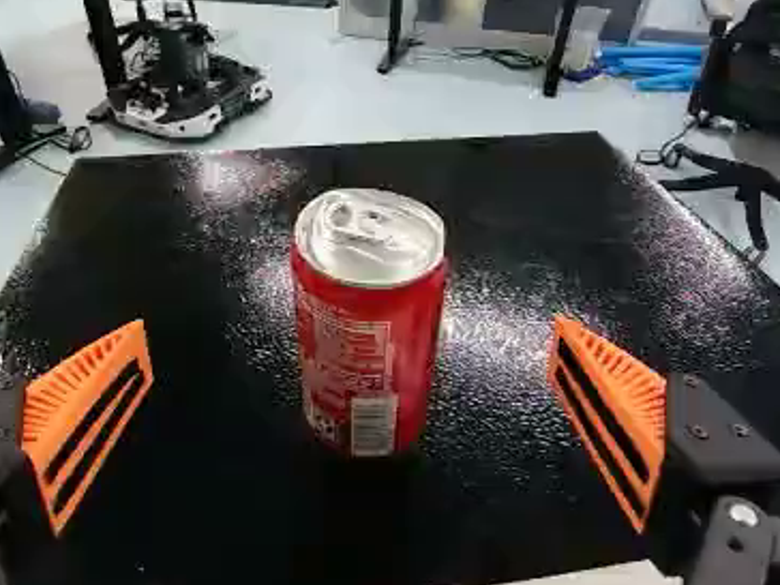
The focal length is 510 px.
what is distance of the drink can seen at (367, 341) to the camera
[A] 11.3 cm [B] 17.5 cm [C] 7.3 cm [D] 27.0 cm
B
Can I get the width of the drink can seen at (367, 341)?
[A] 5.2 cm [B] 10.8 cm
A
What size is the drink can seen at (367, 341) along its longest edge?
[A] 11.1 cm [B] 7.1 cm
A
